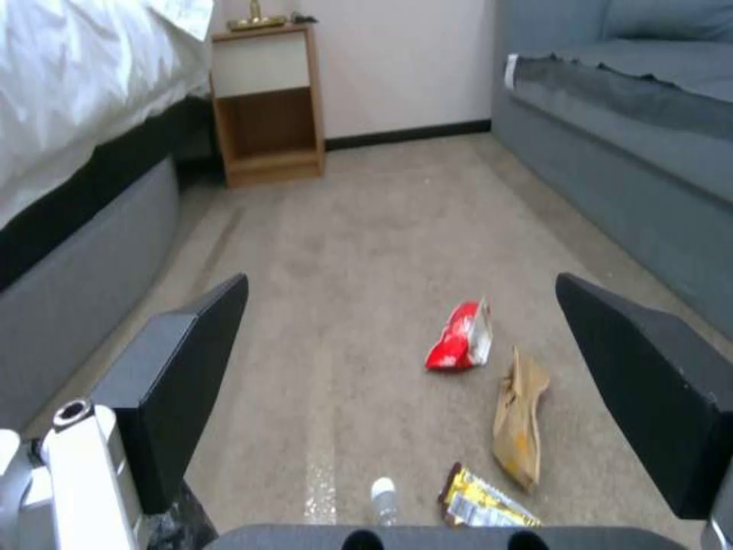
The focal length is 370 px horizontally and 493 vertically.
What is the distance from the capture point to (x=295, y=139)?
177.1 centimetres

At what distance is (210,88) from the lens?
144.1 cm

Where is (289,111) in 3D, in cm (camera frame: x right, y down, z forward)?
(-37.3, -58.7, 173.8)

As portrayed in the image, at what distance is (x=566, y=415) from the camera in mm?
589

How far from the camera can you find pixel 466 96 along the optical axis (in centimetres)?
183.1

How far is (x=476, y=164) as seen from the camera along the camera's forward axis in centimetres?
154.6

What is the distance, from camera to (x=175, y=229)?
123.4 centimetres

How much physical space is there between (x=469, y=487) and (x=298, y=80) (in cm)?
129.6

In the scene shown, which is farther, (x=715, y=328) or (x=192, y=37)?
(x=192, y=37)

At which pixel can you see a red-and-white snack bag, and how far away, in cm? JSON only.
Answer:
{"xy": [459, 337], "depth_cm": 68.0}

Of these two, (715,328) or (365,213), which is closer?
(715,328)

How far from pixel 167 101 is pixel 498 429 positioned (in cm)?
111.8

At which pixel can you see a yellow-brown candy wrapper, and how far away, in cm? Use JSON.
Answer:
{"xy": [480, 501], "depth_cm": 48.7}

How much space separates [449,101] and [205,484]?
1.685 metres

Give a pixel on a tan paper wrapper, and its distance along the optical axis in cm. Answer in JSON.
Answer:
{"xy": [519, 418], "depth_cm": 52.8}

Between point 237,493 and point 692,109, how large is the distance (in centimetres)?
91.6

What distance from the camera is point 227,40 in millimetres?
1369

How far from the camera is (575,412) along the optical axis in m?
0.590

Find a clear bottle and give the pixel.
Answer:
(384,498)

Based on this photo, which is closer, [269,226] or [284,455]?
[284,455]

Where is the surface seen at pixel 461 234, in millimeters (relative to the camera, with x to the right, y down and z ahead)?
(266, -98, 1085)
